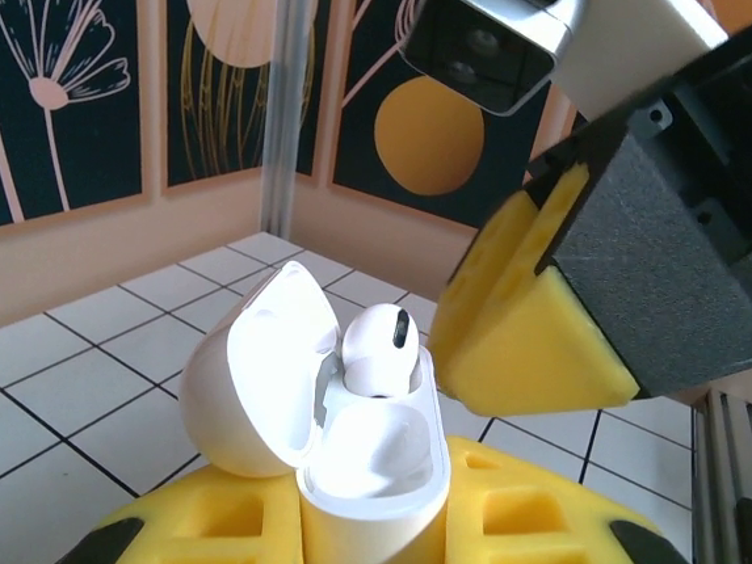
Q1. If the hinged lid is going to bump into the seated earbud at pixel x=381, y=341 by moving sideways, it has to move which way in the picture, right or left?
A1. right

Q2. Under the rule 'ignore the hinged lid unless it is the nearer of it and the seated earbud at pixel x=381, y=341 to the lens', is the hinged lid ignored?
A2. no

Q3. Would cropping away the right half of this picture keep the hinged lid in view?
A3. yes

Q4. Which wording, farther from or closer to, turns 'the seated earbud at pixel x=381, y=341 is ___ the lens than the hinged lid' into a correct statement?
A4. farther from

